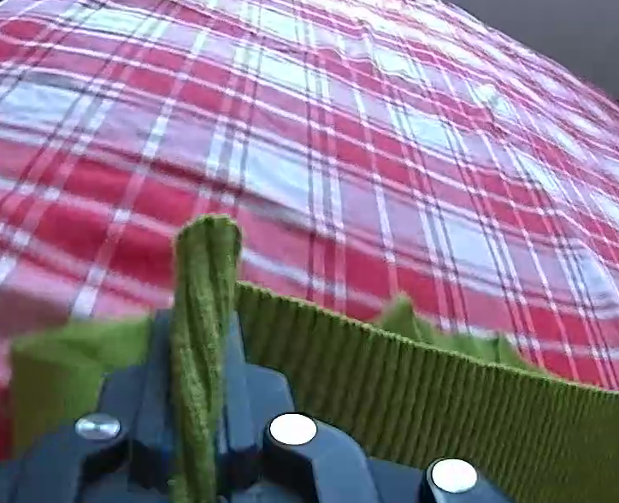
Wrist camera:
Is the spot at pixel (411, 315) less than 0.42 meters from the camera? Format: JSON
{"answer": true}
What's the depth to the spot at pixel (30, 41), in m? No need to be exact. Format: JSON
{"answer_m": 0.34}
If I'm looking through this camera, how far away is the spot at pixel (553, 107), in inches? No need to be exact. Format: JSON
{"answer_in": 35}
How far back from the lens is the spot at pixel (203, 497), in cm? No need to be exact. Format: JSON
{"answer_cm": 8}
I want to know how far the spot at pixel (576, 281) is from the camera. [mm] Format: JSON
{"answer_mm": 439}
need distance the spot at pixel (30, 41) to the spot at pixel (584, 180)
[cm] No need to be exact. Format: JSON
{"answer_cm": 68}
